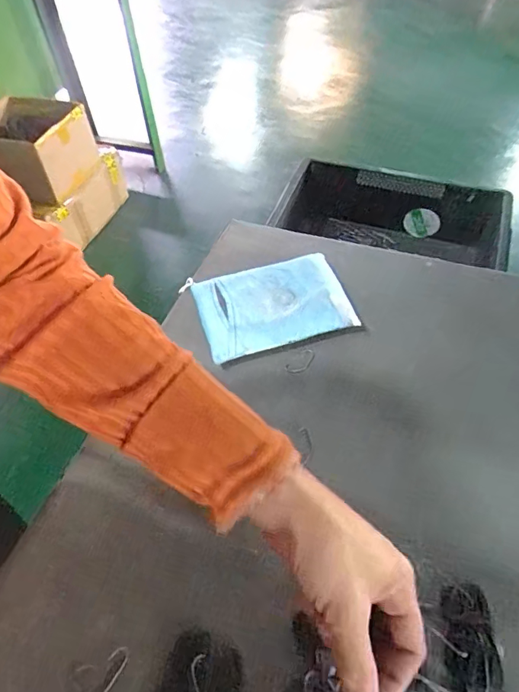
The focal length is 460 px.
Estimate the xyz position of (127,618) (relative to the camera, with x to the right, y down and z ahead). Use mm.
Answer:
(-102, 209, 354)

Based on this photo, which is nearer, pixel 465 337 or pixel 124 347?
pixel 124 347

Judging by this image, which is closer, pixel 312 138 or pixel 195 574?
pixel 195 574

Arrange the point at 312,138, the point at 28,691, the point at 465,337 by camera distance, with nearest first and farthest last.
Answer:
1. the point at 28,691
2. the point at 465,337
3. the point at 312,138

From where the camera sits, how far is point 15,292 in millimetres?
240

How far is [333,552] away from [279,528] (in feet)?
0.099

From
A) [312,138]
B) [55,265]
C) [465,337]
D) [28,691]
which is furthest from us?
[312,138]

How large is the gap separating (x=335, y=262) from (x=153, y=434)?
40.7cm

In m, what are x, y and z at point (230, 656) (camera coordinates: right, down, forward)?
(-0.021, 0.224, 0.337)

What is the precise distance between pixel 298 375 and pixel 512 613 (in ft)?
0.848

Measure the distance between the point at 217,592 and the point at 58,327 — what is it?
0.247 meters

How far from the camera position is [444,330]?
1.719ft

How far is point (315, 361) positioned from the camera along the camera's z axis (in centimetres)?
50.5

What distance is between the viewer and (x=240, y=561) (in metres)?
0.377

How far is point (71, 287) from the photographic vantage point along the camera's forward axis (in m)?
0.252

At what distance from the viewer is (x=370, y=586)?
249 millimetres

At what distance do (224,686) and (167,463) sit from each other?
18.7 centimetres

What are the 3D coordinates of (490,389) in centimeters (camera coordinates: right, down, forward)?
(23.3, 4.4, 48.3)

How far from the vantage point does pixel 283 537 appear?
0.252m

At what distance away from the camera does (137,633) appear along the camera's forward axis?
1.141ft

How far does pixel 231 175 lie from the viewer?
2.080 m

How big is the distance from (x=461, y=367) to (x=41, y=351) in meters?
0.412

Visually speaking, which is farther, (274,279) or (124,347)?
(274,279)
